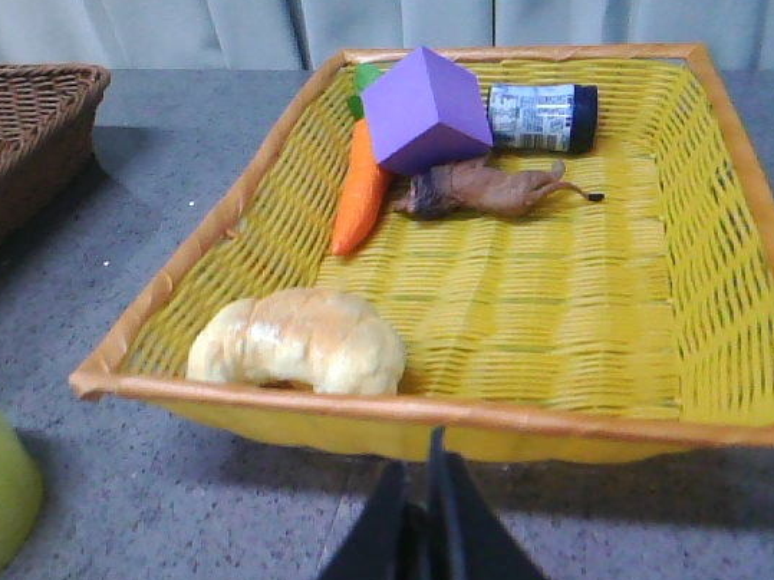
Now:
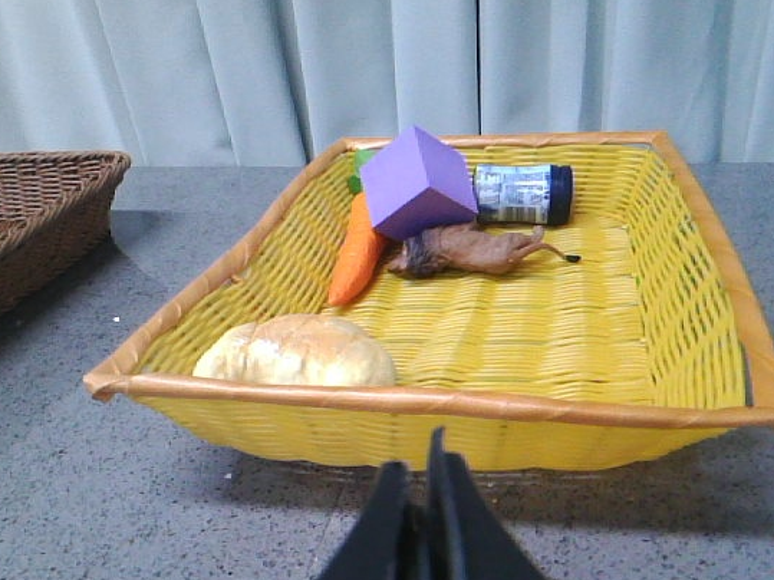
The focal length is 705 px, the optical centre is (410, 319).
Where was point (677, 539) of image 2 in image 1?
[699, 533]
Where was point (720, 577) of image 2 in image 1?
[743, 578]
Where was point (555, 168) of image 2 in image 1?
[578, 89]
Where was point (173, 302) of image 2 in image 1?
[162, 272]
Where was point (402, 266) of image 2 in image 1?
[410, 208]
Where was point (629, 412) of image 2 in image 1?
[662, 427]
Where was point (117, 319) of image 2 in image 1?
[107, 263]
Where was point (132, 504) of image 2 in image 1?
[134, 484]
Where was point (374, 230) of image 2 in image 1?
[378, 166]
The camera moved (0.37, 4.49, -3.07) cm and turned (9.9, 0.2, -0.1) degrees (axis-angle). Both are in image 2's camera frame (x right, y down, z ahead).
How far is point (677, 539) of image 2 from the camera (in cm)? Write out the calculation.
In image 1: (699, 533)
Lens distortion: small
Without the rotation = (699, 533) rotated by (-9.9, -0.2, 0.1) degrees = (716, 675)
Parallax in y = 675 - 539 = 136 px
Pixels from centre = 675 - 319 = 356 px
Depth = (focal length * move down - pixels from centre * move ahead) / parallax = (705 * 4.49 - 356 * (-3.07)) / 136 = (3165.45 - (-1092.92)) / 136 = 4258.37 / 136 = 31.3 cm
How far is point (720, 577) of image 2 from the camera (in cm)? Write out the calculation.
In image 1: (743, 578)
Lens distortion: small
Without the rotation = (743, 578) rotated by (-9.9, -0.2, 0.1) degrees = (767, 727)
Parallax in y = 727 - 577 = 150 px
Pixels from centre = 727 - 319 = 408 px
Depth = (focal length * move down - pixels from centre * move ahead) / parallax = (705 * 4.49 - 408 * (-3.07)) / 150 = (3165.45 - (-1252.56)) / 150 = 4418.01 / 150 = 29.5 cm
